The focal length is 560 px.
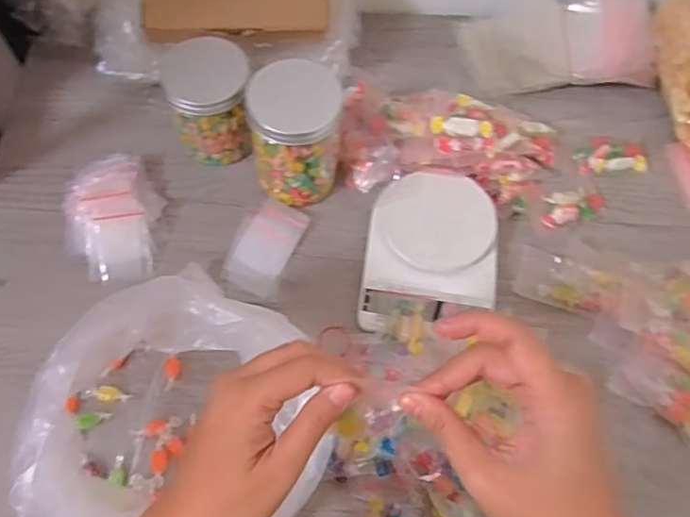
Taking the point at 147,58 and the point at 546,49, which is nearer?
the point at 147,58

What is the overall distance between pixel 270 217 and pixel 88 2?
0.373 metres

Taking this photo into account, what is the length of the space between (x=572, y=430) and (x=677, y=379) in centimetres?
35.5

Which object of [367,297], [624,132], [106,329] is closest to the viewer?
[106,329]

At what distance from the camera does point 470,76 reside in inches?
27.99

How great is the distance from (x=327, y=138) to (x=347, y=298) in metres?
0.161

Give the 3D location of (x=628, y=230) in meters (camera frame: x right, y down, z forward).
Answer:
(0.308, -0.030, 0.636)

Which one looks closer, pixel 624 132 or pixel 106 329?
pixel 106 329

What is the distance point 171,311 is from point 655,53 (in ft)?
2.029

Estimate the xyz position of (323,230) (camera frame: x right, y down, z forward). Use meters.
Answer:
(-0.025, -0.029, 0.600)

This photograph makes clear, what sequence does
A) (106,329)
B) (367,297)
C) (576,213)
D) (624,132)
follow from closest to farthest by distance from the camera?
(106,329) < (367,297) < (576,213) < (624,132)

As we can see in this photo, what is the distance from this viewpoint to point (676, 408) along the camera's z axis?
0.528 m

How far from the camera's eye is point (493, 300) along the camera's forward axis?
0.558 m

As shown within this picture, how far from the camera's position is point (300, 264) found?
58.3 cm

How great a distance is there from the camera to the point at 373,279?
0.567 meters

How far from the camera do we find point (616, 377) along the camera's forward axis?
53.8cm

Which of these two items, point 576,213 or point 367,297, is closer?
point 367,297

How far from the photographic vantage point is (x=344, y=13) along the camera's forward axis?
0.638m

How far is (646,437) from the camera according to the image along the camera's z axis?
0.539m

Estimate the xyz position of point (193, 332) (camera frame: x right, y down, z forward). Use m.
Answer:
(-0.122, 0.059, 0.439)

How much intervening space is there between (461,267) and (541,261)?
9.3cm

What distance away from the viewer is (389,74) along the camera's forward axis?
0.718 metres

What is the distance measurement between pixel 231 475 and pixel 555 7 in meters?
0.700
